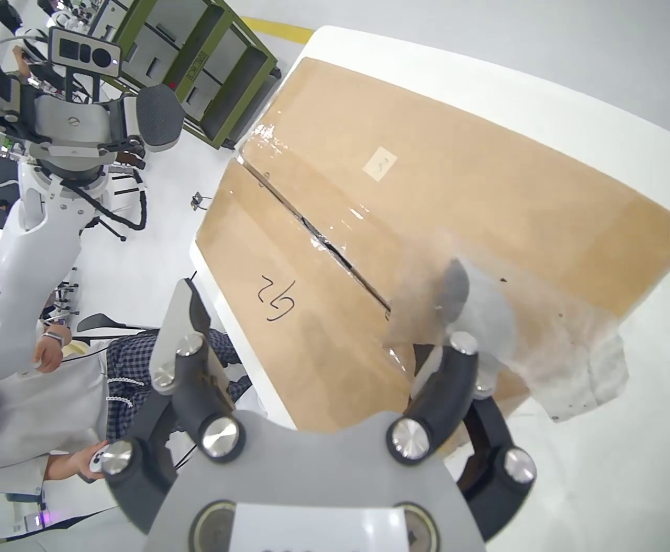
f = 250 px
Of the surface at [138, 276] and the surface at [262, 126], which one is farther from the camera?
A. the surface at [262, 126] B. the surface at [138, 276]
Answer:
B. the surface at [138, 276]
Can you tell me whether the surface at [333, 497] or the surface at [98, 268] is closer to the camera?
A. the surface at [98, 268] B. the surface at [333, 497]
Answer:
B. the surface at [333, 497]
i need the depth for the surface at [344, 214]
A. 7.4 inches B. 1.9 inches C. 3.8 inches
Answer:
A. 7.4 inches
